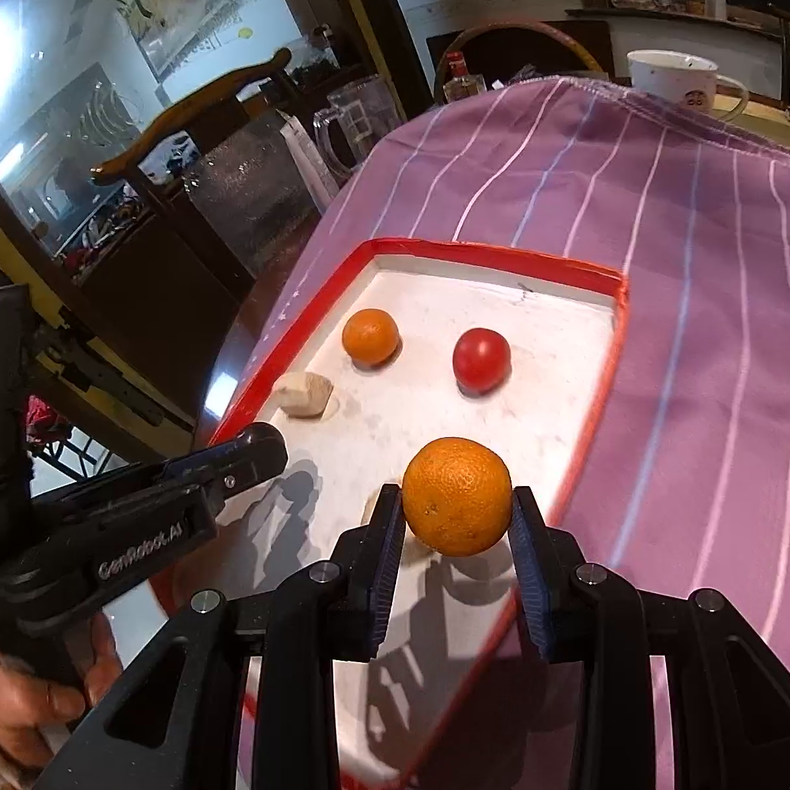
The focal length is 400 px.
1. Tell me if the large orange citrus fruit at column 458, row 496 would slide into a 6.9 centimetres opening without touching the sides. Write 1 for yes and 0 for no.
1
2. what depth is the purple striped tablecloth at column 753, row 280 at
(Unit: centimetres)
Roughly 21.0 centimetres.
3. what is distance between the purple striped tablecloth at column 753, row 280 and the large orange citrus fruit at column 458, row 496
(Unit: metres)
Roughly 0.253 metres.
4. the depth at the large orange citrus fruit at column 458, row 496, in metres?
Roughly 0.104 metres.
